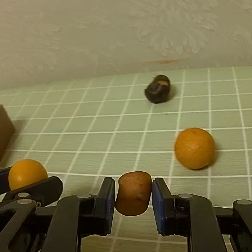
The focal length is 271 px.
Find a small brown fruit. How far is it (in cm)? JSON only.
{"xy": [133, 193], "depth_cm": 12.8}
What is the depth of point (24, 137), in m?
0.366
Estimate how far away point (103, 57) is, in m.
0.457
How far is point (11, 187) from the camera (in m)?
0.185
